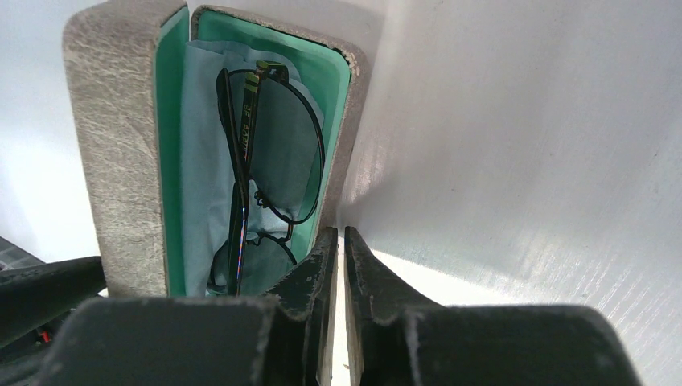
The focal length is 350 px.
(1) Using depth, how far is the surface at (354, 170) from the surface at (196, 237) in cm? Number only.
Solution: 7.7
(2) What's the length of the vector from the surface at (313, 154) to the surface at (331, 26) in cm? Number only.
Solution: 4.6
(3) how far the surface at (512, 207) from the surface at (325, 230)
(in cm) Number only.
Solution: 6.9
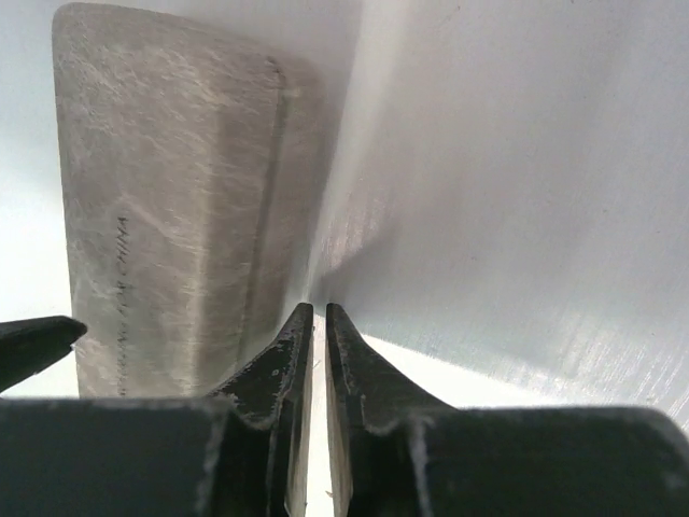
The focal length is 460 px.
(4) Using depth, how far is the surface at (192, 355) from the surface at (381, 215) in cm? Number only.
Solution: 6.5
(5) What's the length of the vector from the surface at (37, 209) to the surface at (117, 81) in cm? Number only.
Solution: 12.2
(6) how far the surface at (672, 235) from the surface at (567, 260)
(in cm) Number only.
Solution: 2.2
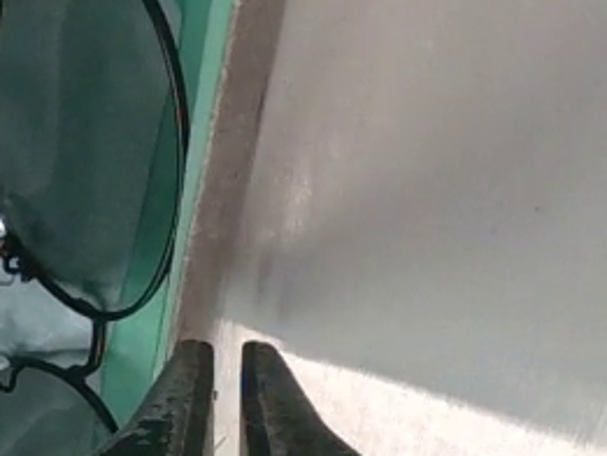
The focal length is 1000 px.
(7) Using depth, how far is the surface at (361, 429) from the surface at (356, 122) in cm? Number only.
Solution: 4.9
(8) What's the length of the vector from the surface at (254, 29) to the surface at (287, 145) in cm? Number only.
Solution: 1.8
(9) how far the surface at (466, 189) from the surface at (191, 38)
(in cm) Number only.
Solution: 4.3
